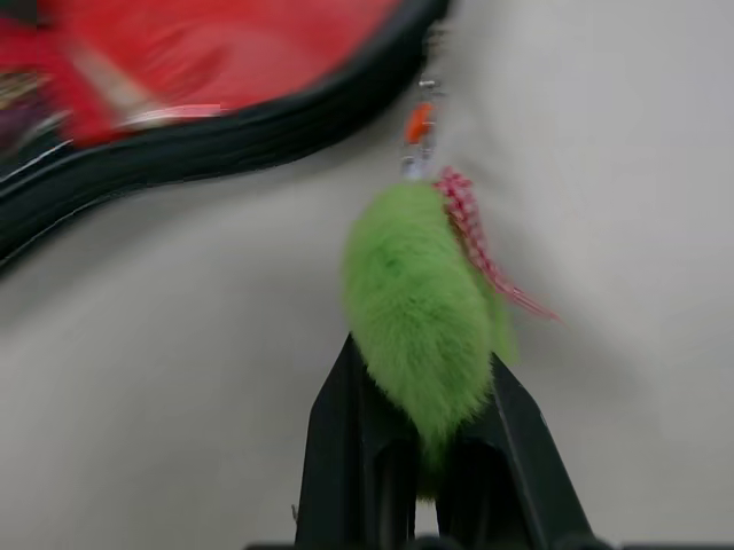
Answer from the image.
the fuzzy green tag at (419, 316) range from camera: 2.5 inches
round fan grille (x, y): Not found
